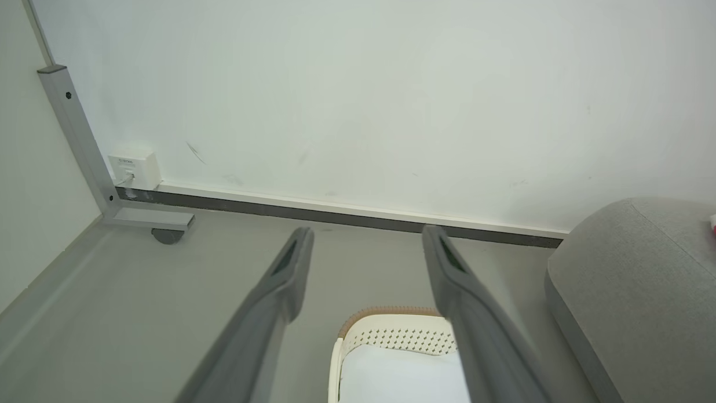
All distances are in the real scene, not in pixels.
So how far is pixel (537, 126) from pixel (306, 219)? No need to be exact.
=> The distance is about 25 inches.
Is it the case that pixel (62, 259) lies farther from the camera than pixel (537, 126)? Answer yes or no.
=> No
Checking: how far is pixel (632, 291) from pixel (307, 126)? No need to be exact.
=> Best guess: 27 inches.
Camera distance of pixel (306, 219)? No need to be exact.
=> About 32 inches from the camera.
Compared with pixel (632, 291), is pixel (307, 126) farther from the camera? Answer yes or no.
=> Yes
